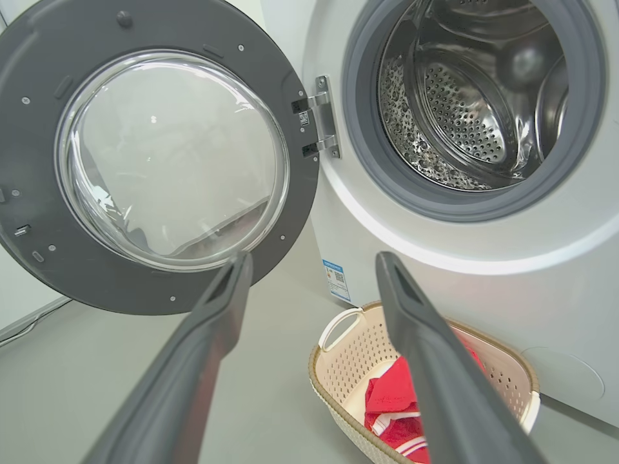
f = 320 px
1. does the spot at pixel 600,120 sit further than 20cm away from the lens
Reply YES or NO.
YES
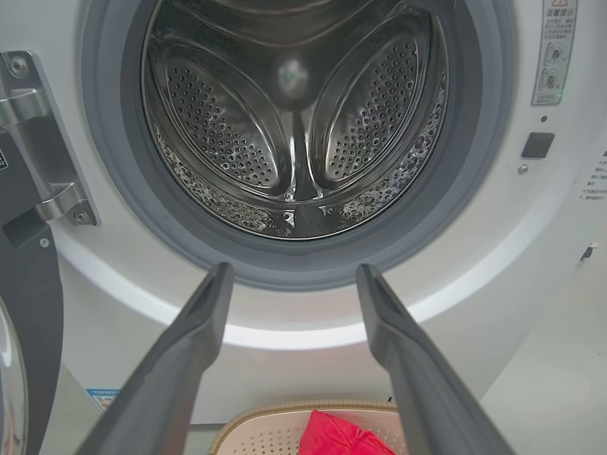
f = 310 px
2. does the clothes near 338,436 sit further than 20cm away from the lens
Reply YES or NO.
YES
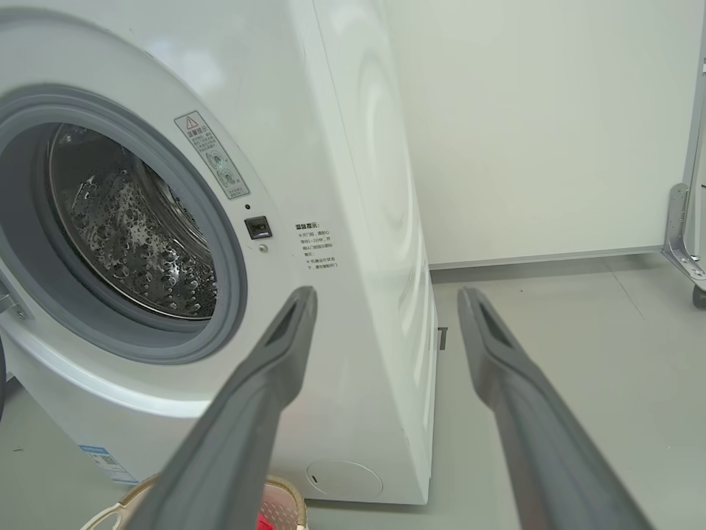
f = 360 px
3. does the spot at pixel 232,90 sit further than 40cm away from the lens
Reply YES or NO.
NO
